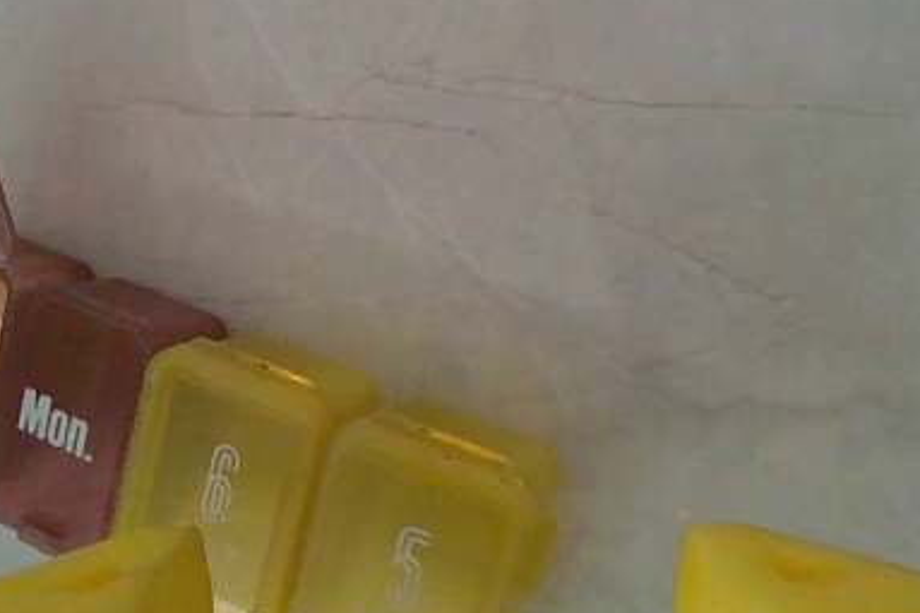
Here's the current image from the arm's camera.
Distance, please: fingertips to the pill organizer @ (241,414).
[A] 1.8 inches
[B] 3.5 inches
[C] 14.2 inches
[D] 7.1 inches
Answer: A
